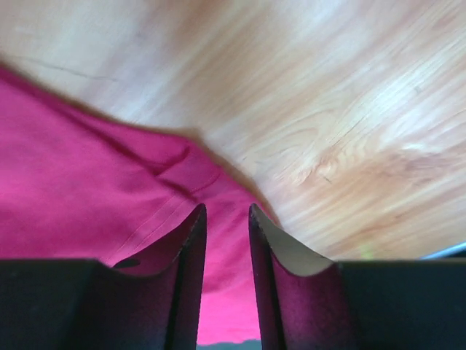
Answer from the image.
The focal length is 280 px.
Which way to the cloth at (95, 187) from the tool tip, left or right?
left
From this vantage point, how far off is the cloth at (95, 187) (centimeters)? Leave out the unit.
15.1
